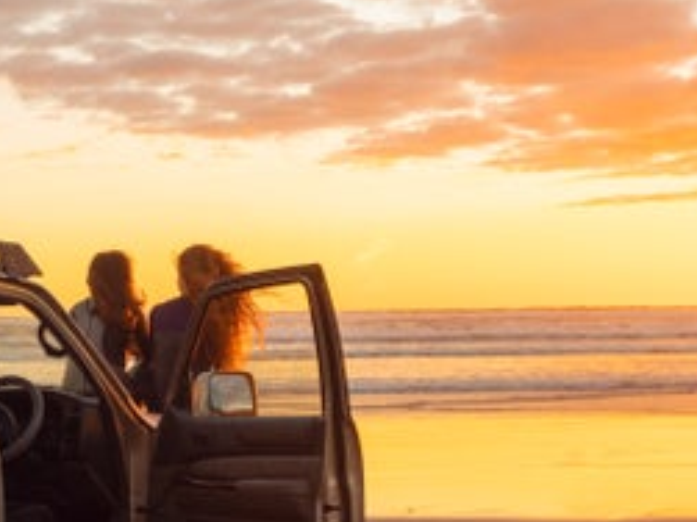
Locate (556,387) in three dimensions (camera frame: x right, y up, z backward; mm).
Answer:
(3990, -2423, -32568)

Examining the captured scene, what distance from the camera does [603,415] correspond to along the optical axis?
25.1 metres

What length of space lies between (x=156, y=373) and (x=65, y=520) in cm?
111

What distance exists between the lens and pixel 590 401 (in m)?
28.5

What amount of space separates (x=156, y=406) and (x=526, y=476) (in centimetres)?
936

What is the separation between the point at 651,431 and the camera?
21836 millimetres

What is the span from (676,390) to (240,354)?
1001 inches

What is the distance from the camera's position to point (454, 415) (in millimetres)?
25390

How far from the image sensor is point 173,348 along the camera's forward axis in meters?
7.91

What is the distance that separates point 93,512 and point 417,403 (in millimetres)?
21647

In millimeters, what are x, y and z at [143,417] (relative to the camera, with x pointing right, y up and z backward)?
(-771, -593, -6492)

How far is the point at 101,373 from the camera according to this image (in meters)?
6.38

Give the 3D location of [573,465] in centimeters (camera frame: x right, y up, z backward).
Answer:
(231, -210, -1743)

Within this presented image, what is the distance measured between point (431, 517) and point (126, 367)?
522cm

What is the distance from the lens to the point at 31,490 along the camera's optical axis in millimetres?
6679

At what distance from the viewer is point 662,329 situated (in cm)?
6326

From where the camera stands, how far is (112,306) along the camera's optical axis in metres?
8.21

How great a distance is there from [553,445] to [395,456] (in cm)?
225
